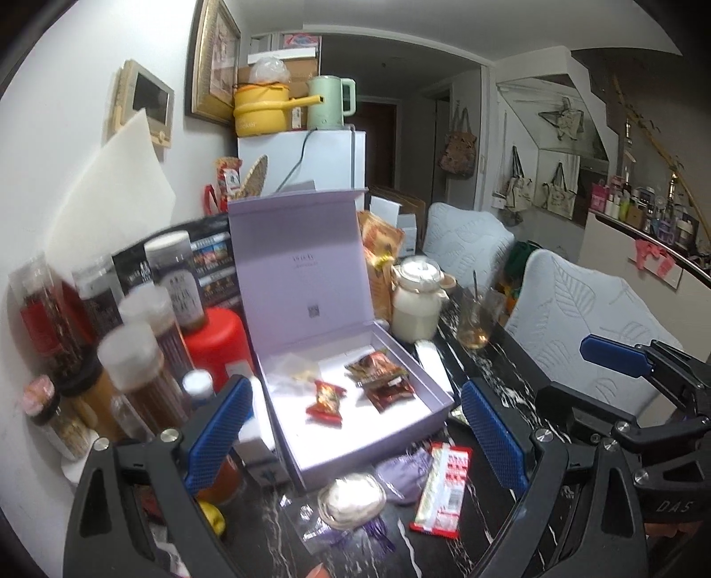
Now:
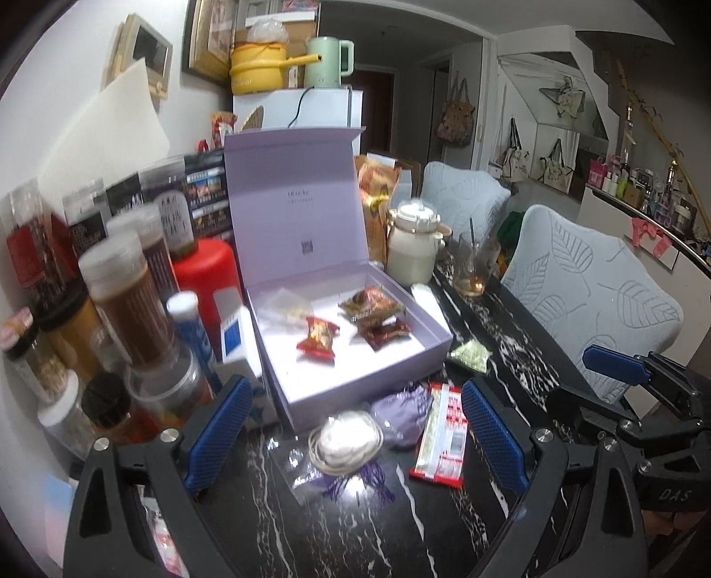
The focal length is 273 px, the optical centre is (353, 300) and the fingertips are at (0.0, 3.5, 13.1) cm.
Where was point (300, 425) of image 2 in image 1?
[310, 484]
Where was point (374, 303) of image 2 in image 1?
[379, 368]
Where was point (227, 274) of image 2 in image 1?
[237, 347]
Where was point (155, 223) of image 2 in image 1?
[167, 309]
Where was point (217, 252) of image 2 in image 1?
[227, 326]
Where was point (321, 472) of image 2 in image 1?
[329, 526]
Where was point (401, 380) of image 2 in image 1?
[404, 442]
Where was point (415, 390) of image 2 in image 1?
[417, 452]
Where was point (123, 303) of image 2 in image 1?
[144, 393]
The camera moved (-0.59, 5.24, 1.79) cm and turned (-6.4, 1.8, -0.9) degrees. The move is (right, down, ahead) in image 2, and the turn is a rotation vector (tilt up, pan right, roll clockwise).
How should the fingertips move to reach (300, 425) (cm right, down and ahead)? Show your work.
In image 1: (310, 484)
Lens distortion: too large to triangulate
Depth by eye ≈ 27.4 cm
Right of the camera ≈ -5.8 cm
Down from the camera ≈ 13.7 cm
From the fingertips = (right, down, depth) − fingertips = (-5.8, 13.7, 27.4) − (0.0, 3.5, 13.1) = (-5.8, 10.2, 14.3) cm
Would closing now pinch that exact spot? no
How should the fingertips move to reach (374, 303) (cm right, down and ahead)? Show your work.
In image 1: (379, 368)
Lens distortion: small
Without the rotation = (379, 368) rotated by (6.4, -1.8, 0.9) degrees = (369, 337)
Disparity in y = 337 − 303 = 34 px
Pixels from centre = 337 − 300 = 37 px
Depth = (focal length × move down − pixels from centre × move ahead) ÷ disparity = (273 × 5.24 − 37 × 1.79) ÷ 34 = (1430.52 − 66.23) ÷ 34 = 1364.29 ÷ 34 = 40.1 cm
Right of the camera = (x − centre x) × depth ÷ focal length = (374 − 353) × 40.1 ÷ 273 = 3.1 cm
Down from the camera = (y − centre y) × depth ÷ focal length = (303 − 300) × 40.1 ÷ 273 = 0.4 cm
From the fingertips = (right, down, depth) − fingertips = (3.1, 0.4, 40.1) − (0.0, 3.5, 13.1) = (3.1, -3.1, 27.0) cm
Would closing now pinch that exact spot? no
